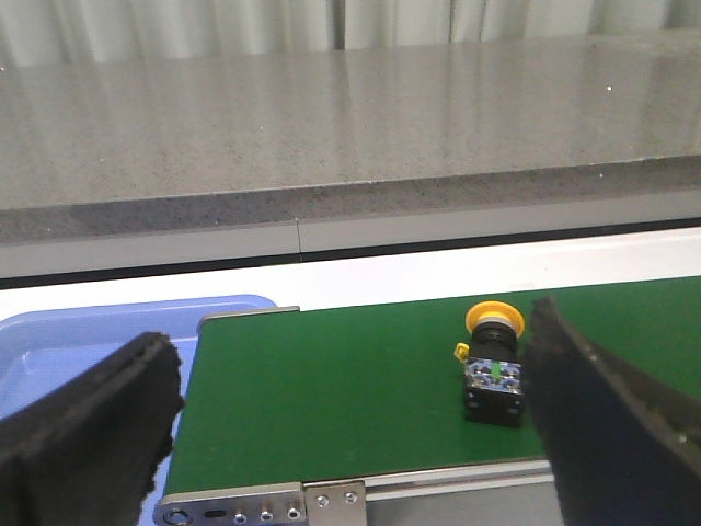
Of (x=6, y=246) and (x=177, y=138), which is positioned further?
(x=177, y=138)

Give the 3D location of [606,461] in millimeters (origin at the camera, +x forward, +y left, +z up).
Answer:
(87, -41, -35)

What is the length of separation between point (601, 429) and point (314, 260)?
53.5 cm

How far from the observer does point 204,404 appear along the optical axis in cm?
35.0

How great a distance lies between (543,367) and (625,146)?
60.8 cm

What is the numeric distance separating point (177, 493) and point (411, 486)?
12.9 centimetres

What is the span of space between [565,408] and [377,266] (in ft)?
1.65

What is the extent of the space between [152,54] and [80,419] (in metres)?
1.14

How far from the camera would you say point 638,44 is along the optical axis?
1.11m

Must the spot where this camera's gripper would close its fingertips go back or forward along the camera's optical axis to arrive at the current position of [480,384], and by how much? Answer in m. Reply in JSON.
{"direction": "forward", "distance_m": 0.209}

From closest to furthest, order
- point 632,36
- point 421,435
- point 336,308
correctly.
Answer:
point 421,435 → point 336,308 → point 632,36

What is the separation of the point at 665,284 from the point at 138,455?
45.7cm

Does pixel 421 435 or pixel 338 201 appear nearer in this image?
pixel 421 435

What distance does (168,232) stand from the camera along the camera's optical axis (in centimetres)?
57.4

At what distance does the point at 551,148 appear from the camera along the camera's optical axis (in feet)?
2.08

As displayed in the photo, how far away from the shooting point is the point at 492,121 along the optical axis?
2.373ft

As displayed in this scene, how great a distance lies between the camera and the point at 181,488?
0.980 feet

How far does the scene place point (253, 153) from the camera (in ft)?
2.12

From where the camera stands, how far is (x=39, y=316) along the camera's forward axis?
1.609 feet

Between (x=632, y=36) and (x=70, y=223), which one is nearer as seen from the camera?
(x=70, y=223)

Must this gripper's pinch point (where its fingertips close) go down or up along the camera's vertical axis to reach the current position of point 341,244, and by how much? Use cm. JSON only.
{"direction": "up", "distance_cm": 2.9}

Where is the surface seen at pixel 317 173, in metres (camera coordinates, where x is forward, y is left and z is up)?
(0.593, 0.037, 0.074)

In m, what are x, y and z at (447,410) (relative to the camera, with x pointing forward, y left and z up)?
(0.341, -0.061, -0.106)

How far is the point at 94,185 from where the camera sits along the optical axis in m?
0.58

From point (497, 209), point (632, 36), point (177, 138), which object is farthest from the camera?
point (632, 36)

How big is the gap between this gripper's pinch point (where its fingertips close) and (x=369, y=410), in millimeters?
238

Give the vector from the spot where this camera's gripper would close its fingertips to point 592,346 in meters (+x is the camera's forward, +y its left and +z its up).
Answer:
(-0.015, -0.045, 0.013)
